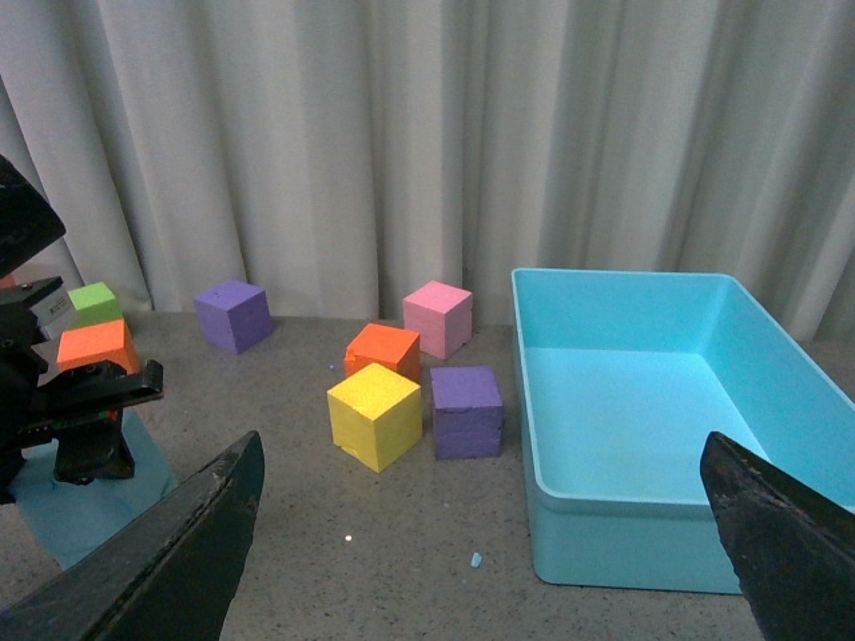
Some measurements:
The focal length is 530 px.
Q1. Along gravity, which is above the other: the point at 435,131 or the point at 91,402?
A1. the point at 435,131

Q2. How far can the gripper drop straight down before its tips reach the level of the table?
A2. 10.9 inches

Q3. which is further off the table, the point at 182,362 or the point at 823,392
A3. the point at 823,392

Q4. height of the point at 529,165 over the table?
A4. 7.6 inches

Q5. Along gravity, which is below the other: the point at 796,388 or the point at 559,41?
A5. the point at 796,388

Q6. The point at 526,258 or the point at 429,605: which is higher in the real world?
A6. the point at 526,258

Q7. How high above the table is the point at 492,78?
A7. 11.2 inches

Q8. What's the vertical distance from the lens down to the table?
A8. 13.7 inches

